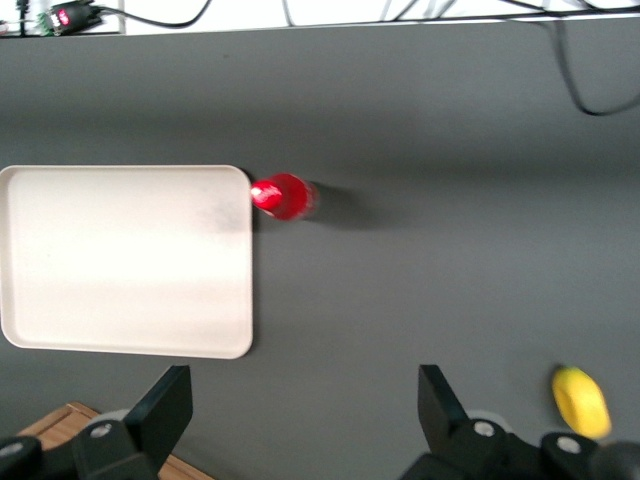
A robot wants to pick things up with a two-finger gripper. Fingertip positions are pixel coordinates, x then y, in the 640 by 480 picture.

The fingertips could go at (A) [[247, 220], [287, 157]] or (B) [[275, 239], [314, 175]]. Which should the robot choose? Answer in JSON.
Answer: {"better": "A", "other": "slips"}

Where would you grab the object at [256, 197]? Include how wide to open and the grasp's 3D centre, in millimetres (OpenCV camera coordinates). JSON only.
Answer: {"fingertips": [[279, 228], [287, 169]], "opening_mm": 57, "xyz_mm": [-39, -39, 367]}

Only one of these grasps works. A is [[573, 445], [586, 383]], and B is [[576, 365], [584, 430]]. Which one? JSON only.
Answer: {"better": "B", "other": "finger_hits_object"}

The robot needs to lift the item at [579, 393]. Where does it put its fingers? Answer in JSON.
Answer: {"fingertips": [[546, 402], [607, 394]]}

